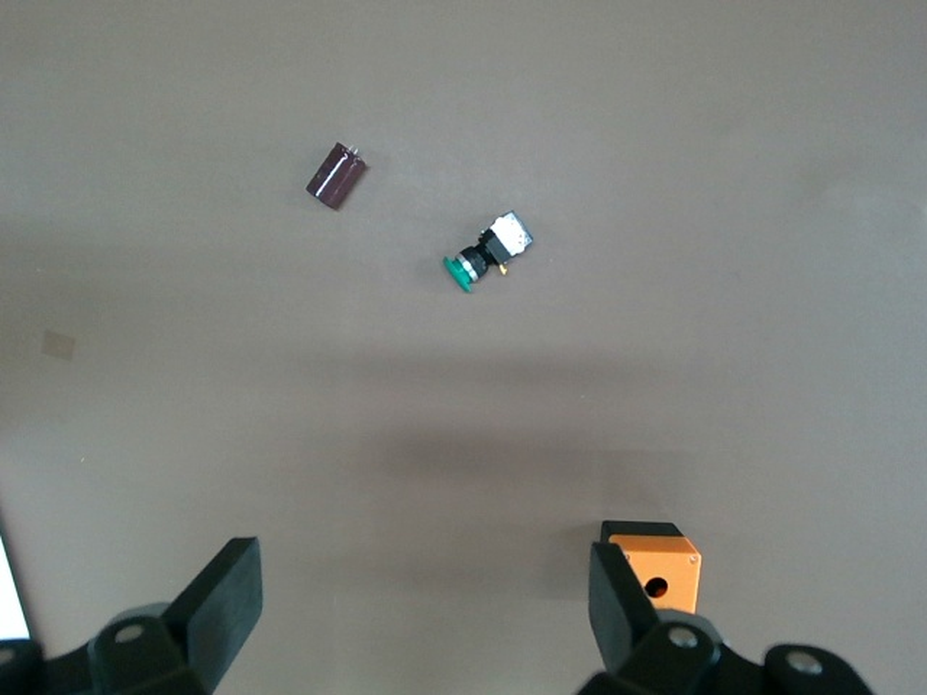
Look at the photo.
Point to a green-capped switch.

[487, 252]

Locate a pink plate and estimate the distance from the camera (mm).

This photo doesn't show any pink plate.

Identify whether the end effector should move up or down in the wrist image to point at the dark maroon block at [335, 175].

Up in the wrist-cam view.

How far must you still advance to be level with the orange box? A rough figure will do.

325 mm ahead.

